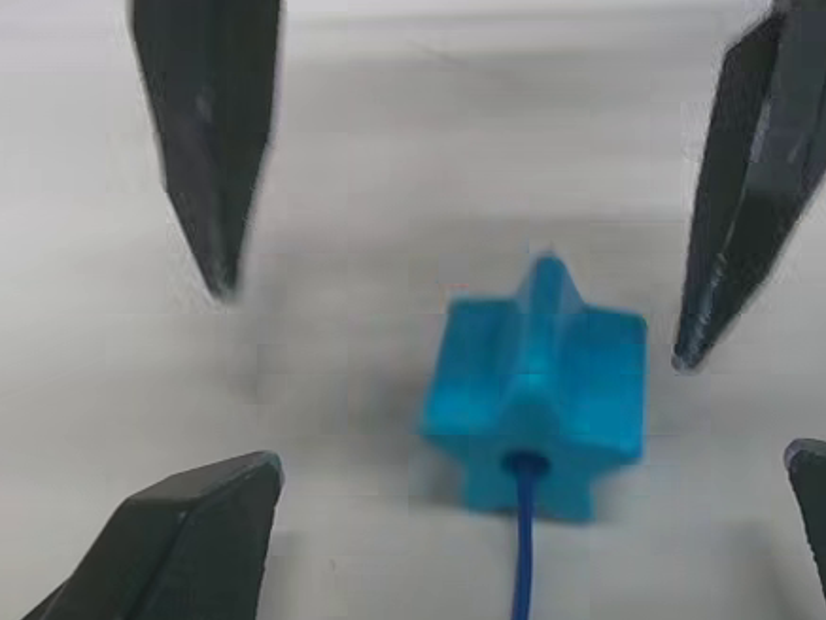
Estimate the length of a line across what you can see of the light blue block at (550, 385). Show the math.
Physical size ≈ 3.0 cm
Opposite edges: (435, 371), (644, 397)
Apparent size = sqrt((644 - 435)^2 + (397 - 371)^2) = 211 px
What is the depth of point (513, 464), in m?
0.105
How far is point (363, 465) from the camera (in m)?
0.120
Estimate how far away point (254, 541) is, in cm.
8.6
